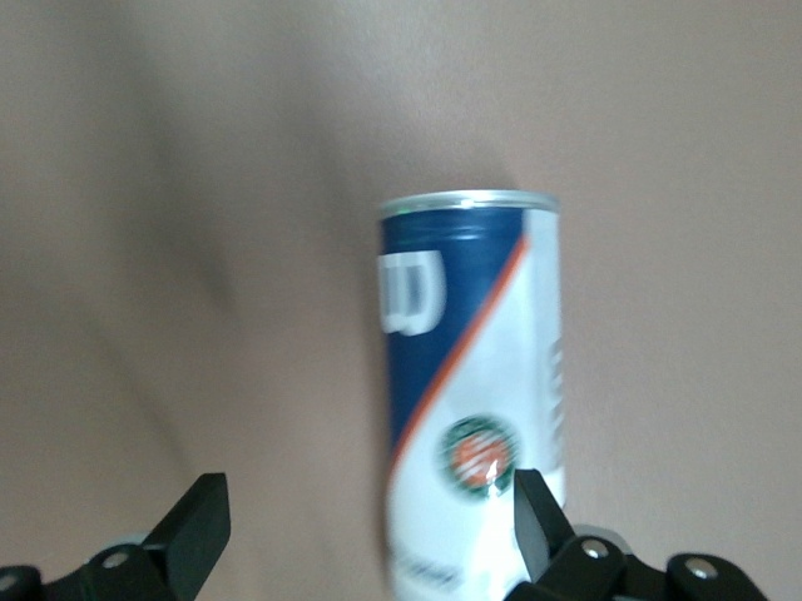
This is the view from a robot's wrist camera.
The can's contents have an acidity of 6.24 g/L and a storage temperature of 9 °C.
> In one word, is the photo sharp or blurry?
Blurry
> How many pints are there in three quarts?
Six pints
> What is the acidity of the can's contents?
6.24 g/L
> If we only count the gripper's forward direction, how far is the can near column 475, row 376 from the fingertips? Use inches.
1.3
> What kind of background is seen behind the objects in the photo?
It is a plain beige or greyish surface with soft shadows on it.
> Identify whether the end effector should move up or down in the wrist image to point at the can near column 475, row 376.
up
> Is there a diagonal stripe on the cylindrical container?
Yes, there is.
